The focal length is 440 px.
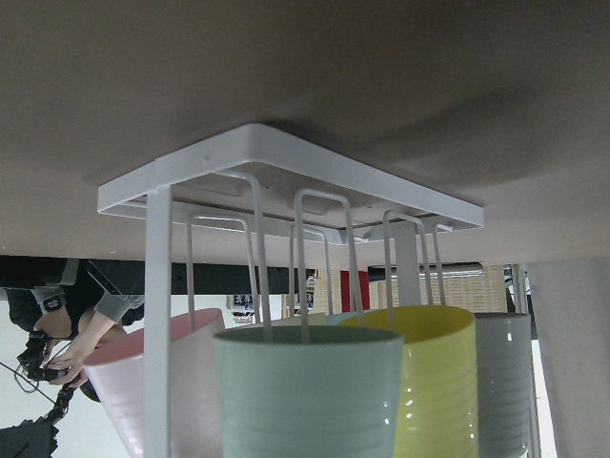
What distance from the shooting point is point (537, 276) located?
1.39 m

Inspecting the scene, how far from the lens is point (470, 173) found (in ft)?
0.77

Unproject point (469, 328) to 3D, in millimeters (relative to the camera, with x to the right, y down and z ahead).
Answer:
(78, 46, 210)

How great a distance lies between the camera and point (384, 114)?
0.520 feet

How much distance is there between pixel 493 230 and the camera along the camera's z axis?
1.409 ft

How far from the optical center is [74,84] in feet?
0.43

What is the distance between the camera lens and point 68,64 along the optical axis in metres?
0.12

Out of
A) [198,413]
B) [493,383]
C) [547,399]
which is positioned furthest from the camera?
[547,399]

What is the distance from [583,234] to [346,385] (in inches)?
17.36

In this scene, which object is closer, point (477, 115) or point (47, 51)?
point (47, 51)

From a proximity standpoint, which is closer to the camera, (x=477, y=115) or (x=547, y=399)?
(x=477, y=115)

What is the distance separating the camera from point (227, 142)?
0.17m

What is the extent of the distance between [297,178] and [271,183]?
18 mm

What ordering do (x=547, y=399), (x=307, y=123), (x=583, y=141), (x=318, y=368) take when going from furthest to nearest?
(x=547, y=399)
(x=583, y=141)
(x=307, y=123)
(x=318, y=368)

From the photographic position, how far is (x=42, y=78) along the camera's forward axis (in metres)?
0.13

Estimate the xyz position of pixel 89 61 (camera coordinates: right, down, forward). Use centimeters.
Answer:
(-5.9, -4.6, 12.0)

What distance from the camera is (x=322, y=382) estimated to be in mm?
142

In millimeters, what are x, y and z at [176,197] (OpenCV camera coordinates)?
(-79, -21, 272)

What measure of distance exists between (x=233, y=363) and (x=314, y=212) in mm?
187

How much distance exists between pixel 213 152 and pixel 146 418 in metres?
0.11

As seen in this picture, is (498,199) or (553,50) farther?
(498,199)

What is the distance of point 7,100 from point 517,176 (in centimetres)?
23.4
